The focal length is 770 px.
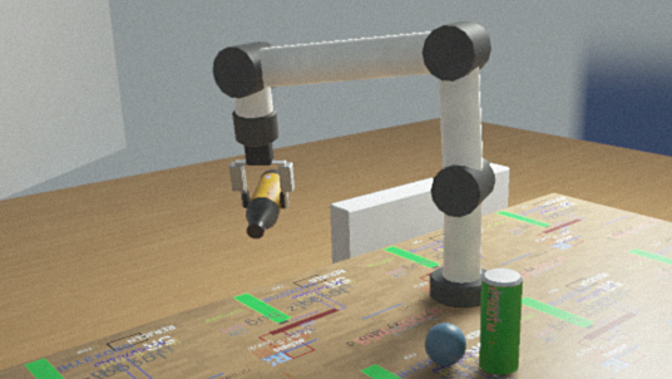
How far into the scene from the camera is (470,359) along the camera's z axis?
103.0 centimetres

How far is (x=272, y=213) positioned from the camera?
132.0 centimetres

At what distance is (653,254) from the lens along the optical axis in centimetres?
137.8

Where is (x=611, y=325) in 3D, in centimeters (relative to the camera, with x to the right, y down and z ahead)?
(41.0, 20.2, 110.8)

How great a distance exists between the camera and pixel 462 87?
1116 millimetres

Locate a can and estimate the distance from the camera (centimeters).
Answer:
(500, 321), 95.7 centimeters

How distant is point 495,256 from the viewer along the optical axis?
4.575 ft

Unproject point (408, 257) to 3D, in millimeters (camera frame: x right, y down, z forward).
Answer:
(133, 126, 1404)

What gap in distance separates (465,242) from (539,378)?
0.269 meters

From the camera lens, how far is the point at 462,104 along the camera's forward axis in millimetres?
1123

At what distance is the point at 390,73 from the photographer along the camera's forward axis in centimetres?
115.4

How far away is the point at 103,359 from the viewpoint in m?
1.077

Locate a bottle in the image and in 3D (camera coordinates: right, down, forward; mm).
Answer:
[263,205], at (-121, 27, 1318)

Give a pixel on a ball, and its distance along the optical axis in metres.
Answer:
(445,344), 0.987 metres
